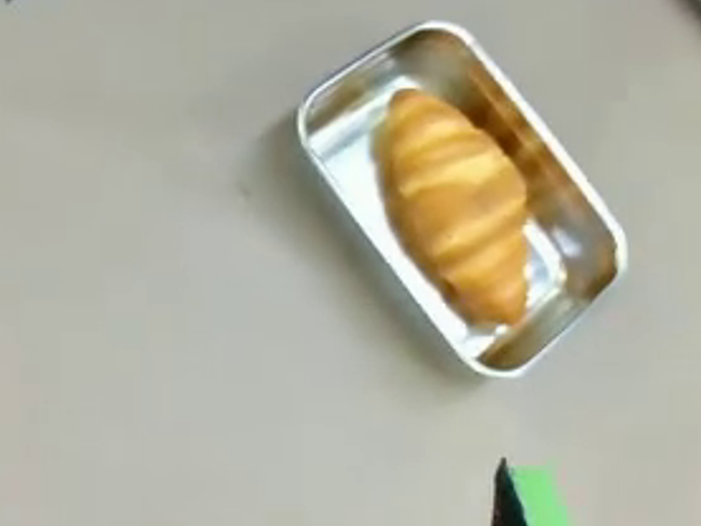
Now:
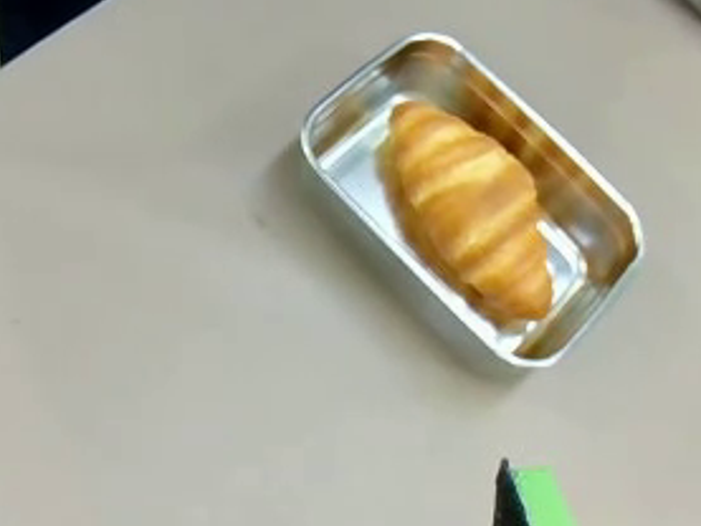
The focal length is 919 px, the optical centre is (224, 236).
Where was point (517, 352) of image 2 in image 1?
[484, 357]
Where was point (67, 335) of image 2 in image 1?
[42, 287]
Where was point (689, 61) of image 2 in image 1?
[699, 78]
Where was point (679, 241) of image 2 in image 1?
[663, 261]
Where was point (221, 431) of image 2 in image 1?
[183, 399]
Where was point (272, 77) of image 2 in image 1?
[277, 44]
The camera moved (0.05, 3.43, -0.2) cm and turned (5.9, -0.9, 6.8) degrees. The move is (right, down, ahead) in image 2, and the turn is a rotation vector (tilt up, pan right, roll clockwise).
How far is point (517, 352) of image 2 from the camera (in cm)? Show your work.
Match in image 1: (484, 357)
Lens distortion: too large to triangulate
Depth ≈ 50.4 cm
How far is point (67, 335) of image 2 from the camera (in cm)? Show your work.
Match in image 1: (42, 287)
Lens distortion: small
Corrected for the turn = (42, 287) rotated by (-5.9, 0.9, -6.8) degrees = (68, 403)
Shift in y = 403 − 335 = 68 px
Pixels from centre = 403 − 236 = 167 px
Depth = (focal length × move down − pixels from centre × move ahead) / shift = (919 × 3.43 − 167 × (-0.2)) / 68 = (3152.17 − (-33.4)) / 68 = 3185.57 / 68 = 46.8 cm
